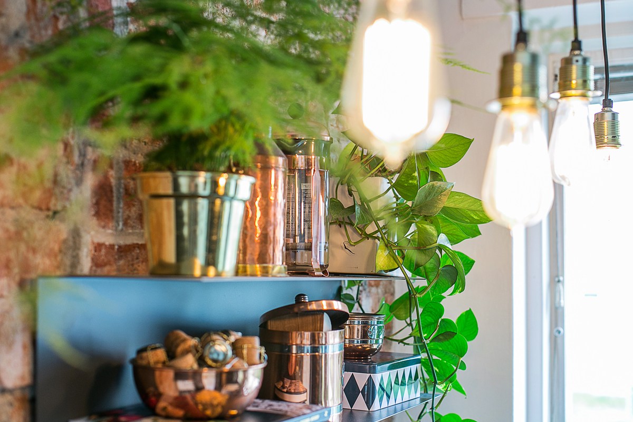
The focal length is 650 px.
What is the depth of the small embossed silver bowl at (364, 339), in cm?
139.4
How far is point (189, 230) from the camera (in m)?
0.780
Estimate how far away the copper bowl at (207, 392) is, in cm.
79.3
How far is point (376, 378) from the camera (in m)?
1.378
